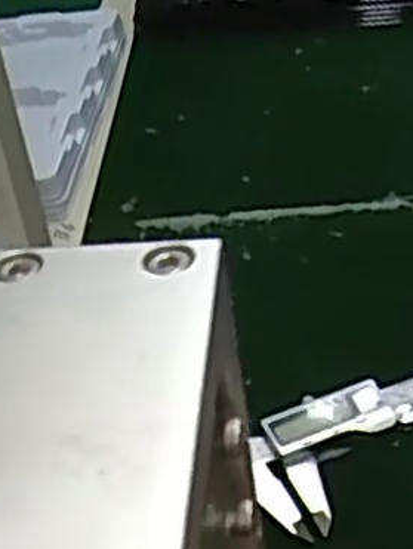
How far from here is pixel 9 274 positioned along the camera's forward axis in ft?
0.655

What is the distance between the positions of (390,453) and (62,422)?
32.8 cm

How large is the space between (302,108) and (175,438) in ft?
2.045

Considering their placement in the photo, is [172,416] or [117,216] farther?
[117,216]

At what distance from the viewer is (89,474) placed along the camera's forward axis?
153mm

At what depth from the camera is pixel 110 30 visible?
0.834 m

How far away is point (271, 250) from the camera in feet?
2.004

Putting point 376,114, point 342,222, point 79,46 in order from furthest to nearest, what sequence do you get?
point 79,46, point 376,114, point 342,222

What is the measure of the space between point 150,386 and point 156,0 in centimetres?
76.6

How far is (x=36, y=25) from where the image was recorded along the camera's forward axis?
853mm

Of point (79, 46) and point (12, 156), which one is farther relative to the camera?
point (79, 46)

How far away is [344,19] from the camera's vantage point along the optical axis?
2.846 ft

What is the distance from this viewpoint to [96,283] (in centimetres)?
19.2

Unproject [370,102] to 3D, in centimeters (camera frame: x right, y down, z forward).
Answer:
(12.4, -13.0, 75.2)

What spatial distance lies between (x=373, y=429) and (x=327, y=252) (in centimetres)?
16.3

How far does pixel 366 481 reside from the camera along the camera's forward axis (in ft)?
1.487

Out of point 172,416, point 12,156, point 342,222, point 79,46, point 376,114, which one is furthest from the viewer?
point 79,46

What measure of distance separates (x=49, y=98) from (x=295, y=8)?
9.78 inches

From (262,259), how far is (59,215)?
14.0cm

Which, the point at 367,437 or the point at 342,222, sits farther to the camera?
the point at 342,222

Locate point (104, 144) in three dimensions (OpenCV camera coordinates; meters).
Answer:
(-0.074, -0.095, 0.738)

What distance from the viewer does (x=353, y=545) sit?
427mm

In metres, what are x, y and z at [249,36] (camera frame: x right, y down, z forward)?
(0.036, -0.198, 0.833)
